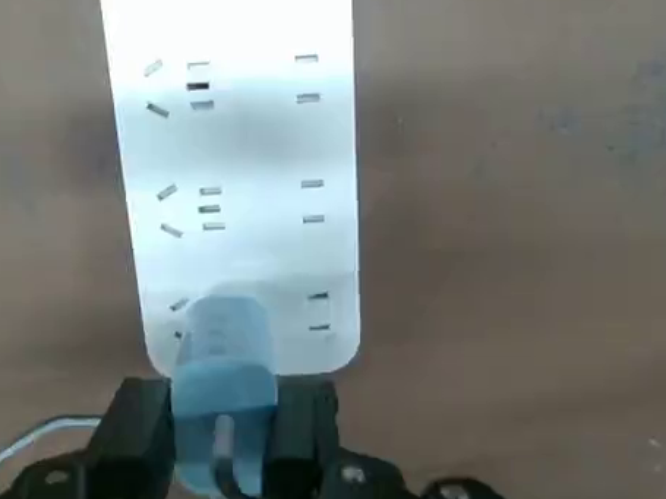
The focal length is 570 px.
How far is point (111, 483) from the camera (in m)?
0.106
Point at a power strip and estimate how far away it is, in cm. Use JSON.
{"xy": [227, 92], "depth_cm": 18.8}
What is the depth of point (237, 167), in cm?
19.4
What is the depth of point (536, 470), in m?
0.258
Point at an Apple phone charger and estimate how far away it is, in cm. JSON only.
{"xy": [221, 378], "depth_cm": 12.9}
